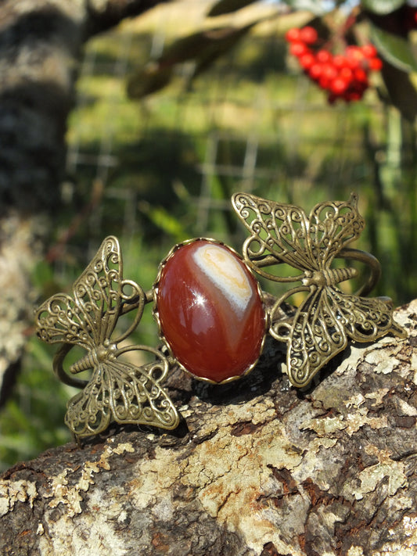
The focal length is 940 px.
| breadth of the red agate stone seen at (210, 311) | 0.8 inches. |
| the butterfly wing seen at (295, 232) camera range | 7.9 inches. |
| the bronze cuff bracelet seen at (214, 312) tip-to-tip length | 2.8 inches. |
